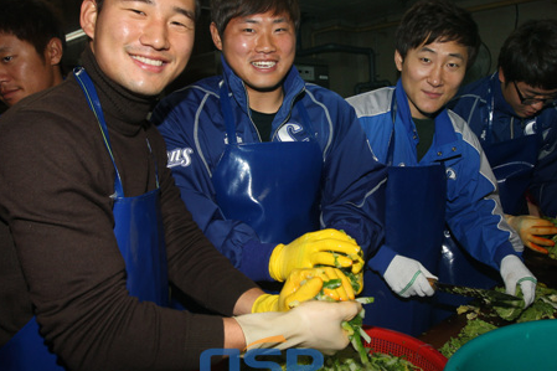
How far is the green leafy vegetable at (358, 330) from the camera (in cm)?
134.1
